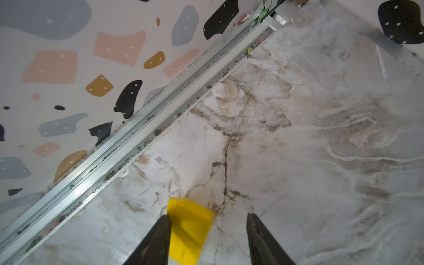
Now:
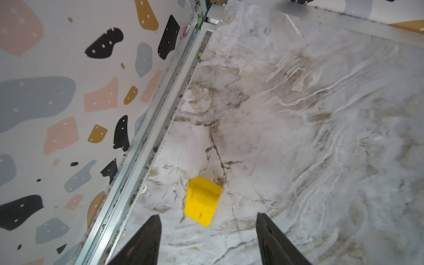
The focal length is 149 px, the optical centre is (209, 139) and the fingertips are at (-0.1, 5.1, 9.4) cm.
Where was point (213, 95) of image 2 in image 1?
[248, 102]
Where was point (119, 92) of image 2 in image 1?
[142, 51]
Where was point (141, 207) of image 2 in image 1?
[112, 193]
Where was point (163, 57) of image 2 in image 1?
[207, 36]
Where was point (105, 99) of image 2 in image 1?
[123, 51]
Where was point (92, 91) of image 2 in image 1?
[111, 33]
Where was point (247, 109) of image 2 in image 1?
[283, 139]
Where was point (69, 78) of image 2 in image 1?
[87, 5]
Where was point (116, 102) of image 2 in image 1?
[134, 60]
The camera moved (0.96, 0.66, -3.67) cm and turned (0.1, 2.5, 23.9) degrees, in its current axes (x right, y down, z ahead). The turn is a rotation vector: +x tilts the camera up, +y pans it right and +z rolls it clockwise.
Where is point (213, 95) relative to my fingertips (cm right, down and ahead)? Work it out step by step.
In image 1: (248, 102)
Lens distortion: small, but non-square pixels can throw off triangulation
Depth by eye ≈ 17.8 cm
Right of the camera ≈ 0.5 cm
Down from the camera ≈ -4.9 cm
From the fingertips = (right, down, depth) - fingertips = (0.5, -4.9, 17.8) - (-0.1, 5.1, 9.4) = (0.6, -10.0, 8.4) cm
Is that point where the fingertips would close? no
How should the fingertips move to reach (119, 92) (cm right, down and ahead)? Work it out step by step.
In image 1: (142, 51)
Lens distortion: small, but non-square pixels can throw off triangulation
Depth by eye ≈ 18.3 cm
Right of the camera ≈ -11.1 cm
Down from the camera ≈ -5.4 cm
From the fingertips = (right, down, depth) - fingertips = (-11.1, -5.4, 18.3) - (-0.1, 5.1, 9.4) = (-11.0, -10.5, 8.9) cm
Is that point where the fingertips would close? no
